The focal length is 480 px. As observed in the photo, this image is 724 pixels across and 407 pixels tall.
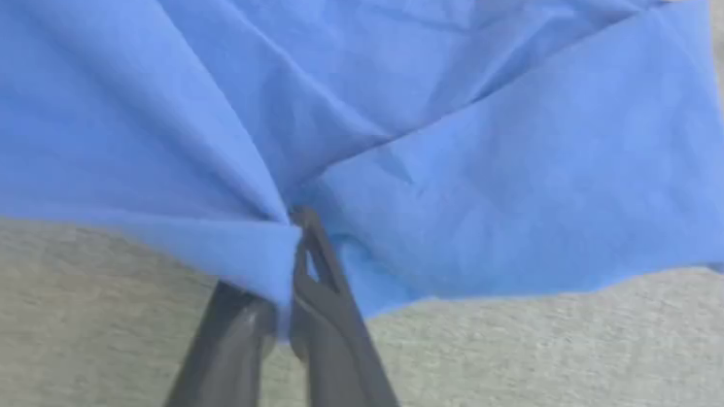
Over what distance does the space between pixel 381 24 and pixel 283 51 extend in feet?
0.097

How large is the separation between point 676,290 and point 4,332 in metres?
0.191

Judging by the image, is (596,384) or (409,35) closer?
(409,35)

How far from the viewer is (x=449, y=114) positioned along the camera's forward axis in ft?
0.438

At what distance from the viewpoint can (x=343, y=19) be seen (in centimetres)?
12.6

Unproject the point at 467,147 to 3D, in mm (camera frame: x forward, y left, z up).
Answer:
(134, -27, 15)

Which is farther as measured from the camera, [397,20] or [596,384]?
[596,384]

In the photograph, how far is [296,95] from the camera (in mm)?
119

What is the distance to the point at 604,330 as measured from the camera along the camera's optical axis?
0.521 feet

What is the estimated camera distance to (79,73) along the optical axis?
9.7cm

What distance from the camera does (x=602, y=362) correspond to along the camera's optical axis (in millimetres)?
158

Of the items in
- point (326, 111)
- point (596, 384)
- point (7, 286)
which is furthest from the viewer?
point (596, 384)

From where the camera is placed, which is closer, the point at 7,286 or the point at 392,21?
the point at 7,286

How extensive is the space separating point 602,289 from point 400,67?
0.090 metres

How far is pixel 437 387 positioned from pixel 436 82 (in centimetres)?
8.2

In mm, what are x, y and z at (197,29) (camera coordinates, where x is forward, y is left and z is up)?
(110, 40, 43)

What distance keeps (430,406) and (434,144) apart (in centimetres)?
6.9

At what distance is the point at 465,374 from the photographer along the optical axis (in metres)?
0.139

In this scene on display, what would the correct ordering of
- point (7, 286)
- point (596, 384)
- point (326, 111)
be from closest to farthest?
point (7, 286) < point (326, 111) < point (596, 384)

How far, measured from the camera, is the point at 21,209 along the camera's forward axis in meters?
0.095

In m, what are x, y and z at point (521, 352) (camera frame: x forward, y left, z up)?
(0.146, -0.043, -0.041)

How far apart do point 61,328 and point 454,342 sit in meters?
0.099

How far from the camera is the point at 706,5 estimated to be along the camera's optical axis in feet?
0.549
